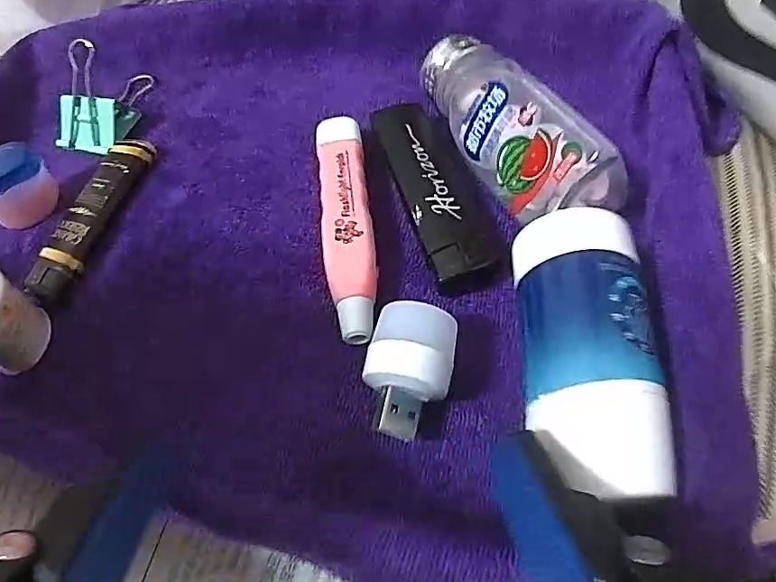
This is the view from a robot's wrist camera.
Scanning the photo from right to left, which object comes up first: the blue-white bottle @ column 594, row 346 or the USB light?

the blue-white bottle

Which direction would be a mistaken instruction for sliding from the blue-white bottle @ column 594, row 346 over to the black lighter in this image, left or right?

right

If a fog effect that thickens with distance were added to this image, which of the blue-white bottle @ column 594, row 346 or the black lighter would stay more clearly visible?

the blue-white bottle

